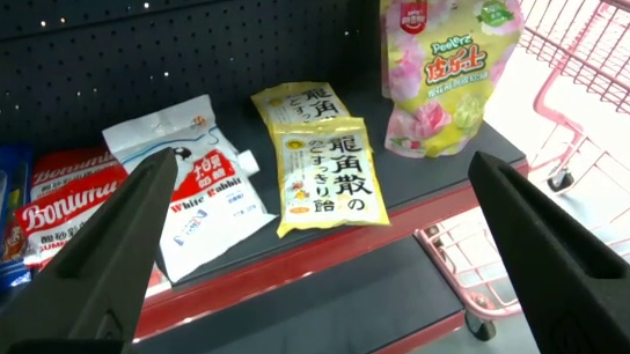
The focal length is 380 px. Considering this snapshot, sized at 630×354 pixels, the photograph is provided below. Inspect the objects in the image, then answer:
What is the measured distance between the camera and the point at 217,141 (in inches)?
18.73

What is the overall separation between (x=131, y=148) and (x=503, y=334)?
86.0 cm

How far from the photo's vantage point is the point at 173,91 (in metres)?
0.552

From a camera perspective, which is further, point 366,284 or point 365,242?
point 366,284

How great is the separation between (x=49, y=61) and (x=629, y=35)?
0.687 meters

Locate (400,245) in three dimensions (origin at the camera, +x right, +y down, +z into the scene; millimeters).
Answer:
(191, 159, 880)

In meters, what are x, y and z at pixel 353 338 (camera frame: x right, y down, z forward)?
(0.073, 0.315, 0.743)

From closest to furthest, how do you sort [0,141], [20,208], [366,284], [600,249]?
[600,249] < [20,208] < [0,141] < [366,284]

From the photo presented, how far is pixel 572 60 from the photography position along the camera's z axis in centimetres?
52.9

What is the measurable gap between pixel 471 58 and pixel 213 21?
33.5 cm

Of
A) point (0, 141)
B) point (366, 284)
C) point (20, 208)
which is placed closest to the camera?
point (20, 208)

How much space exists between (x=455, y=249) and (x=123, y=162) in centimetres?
77.9

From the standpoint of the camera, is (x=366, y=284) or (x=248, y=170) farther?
(x=366, y=284)

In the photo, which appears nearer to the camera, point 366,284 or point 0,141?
point 0,141

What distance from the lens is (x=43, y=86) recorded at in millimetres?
465

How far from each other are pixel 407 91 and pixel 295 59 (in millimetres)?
212

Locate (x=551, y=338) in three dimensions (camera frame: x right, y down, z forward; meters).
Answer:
(0.056, 0.038, 0.092)

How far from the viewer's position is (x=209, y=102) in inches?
19.99

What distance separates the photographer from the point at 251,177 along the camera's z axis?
19.52 inches

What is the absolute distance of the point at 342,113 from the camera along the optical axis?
570 mm

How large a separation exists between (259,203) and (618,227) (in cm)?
118.4

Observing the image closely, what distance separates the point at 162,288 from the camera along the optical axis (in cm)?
39.2

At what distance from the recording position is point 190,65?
1.756 ft
